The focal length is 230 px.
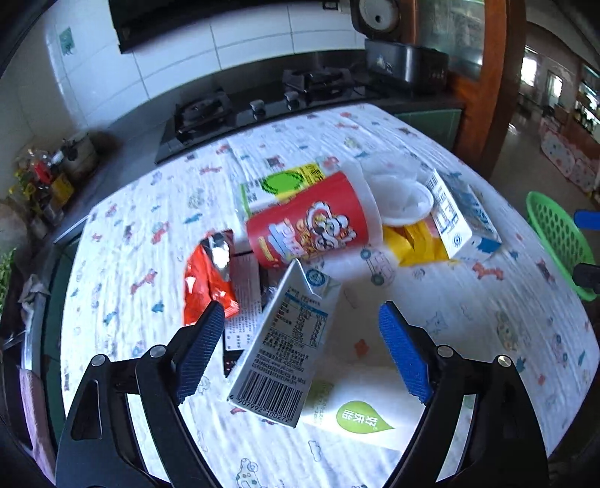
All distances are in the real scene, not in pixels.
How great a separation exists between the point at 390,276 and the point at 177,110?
0.788 metres

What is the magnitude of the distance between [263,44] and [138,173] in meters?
0.732

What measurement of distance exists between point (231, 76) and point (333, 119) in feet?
2.014

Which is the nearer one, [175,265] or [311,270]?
[311,270]

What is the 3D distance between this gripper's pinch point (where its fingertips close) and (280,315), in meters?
0.016

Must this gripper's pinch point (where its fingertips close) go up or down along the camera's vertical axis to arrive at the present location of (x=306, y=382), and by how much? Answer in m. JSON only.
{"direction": "down", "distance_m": 0.042}

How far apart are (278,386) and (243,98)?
875 mm

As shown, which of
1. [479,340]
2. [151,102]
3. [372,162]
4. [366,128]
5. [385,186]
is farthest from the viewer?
[151,102]

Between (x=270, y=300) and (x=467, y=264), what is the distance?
8.76 inches

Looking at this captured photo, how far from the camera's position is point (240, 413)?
0.156 m

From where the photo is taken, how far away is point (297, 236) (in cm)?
20.1

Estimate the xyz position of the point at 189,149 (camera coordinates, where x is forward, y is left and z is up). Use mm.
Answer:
(497, 280, 233)

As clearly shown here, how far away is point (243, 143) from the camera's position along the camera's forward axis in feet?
1.423

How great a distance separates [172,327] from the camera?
212 mm

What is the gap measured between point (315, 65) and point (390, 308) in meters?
1.104

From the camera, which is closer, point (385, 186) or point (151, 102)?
point (385, 186)

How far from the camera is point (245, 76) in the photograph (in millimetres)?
766

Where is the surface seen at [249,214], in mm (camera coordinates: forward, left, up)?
(250, 58, 31)

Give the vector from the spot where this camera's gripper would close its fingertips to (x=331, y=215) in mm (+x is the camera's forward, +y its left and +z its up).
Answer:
(63, -25, 57)

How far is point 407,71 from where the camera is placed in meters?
0.560

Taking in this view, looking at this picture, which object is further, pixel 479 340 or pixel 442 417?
pixel 479 340

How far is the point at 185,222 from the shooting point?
31.0 cm

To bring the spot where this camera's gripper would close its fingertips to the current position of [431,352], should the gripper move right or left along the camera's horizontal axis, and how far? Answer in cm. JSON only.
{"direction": "right", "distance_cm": 4.9}

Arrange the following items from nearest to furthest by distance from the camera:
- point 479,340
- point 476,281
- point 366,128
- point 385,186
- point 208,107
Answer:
point 479,340
point 476,281
point 385,186
point 366,128
point 208,107

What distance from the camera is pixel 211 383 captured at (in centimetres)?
17.4

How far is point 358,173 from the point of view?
19.3 centimetres

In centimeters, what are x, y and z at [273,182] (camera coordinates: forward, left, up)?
(26.5, 3.4, 7.1)
